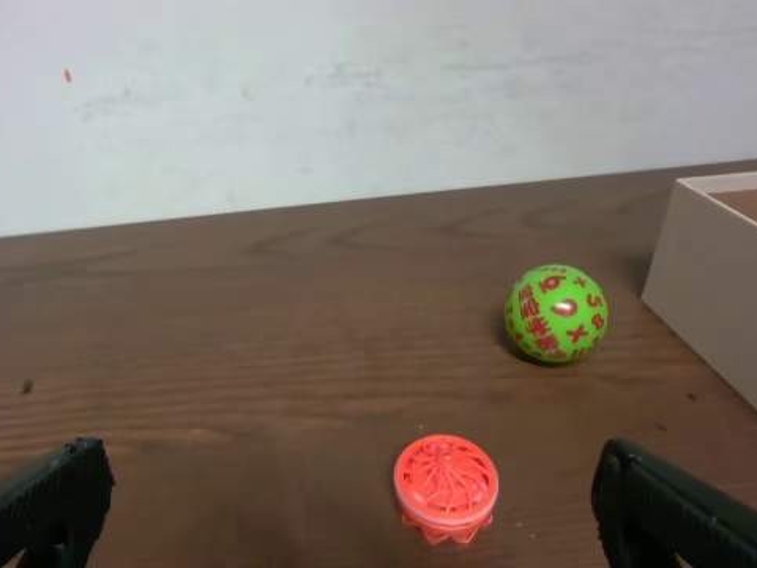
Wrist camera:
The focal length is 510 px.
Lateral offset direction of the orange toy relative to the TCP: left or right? right
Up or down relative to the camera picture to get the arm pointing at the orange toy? down
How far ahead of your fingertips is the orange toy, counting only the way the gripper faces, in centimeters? 12.0
